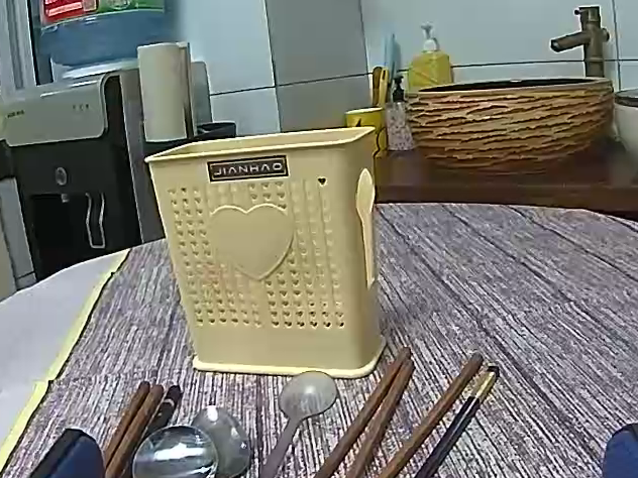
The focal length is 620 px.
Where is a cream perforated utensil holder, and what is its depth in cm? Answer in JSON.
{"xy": [267, 219], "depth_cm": 37.7}
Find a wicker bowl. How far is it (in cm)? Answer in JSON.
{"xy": [491, 123], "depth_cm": 93.7}
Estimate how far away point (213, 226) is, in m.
0.388
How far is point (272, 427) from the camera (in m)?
0.350
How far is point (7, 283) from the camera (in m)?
1.131
